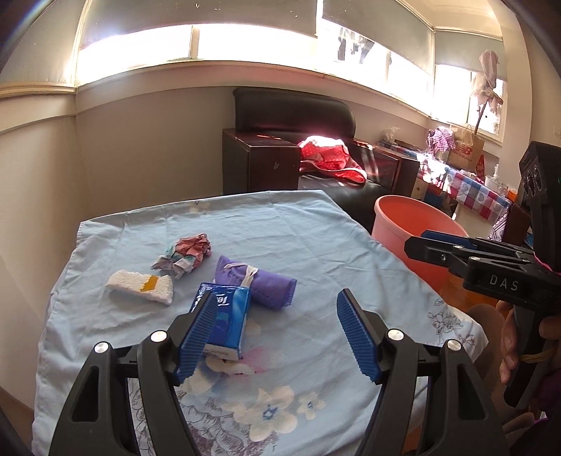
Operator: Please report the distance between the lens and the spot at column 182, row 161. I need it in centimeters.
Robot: 117.8
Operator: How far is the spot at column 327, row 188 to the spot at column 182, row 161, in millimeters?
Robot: 888
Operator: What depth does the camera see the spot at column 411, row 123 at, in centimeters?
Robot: 170.6
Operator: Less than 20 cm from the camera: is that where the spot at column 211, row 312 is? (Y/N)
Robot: Y
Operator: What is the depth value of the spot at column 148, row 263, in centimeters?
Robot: 26.2
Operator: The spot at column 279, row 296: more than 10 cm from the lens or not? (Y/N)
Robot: Y
